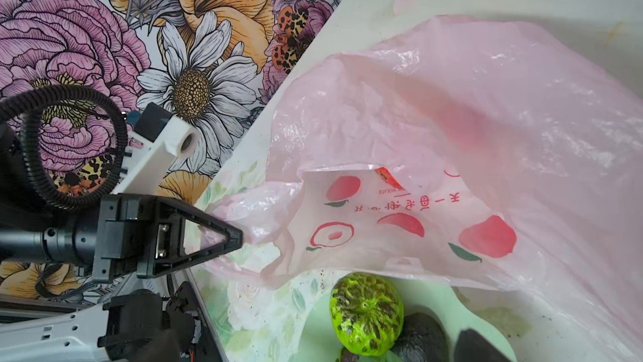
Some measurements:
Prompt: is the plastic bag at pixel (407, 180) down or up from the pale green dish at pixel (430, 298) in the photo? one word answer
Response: up

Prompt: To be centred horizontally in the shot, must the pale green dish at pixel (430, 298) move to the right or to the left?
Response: left

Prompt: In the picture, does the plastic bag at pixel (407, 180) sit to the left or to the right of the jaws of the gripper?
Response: right

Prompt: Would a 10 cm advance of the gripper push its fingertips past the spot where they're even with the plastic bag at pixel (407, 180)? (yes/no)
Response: no

